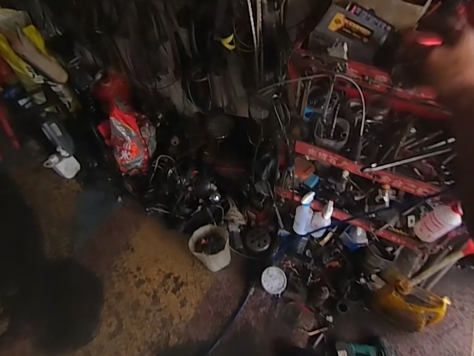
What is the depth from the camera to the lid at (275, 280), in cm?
138.1
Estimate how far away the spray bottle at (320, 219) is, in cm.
129.7
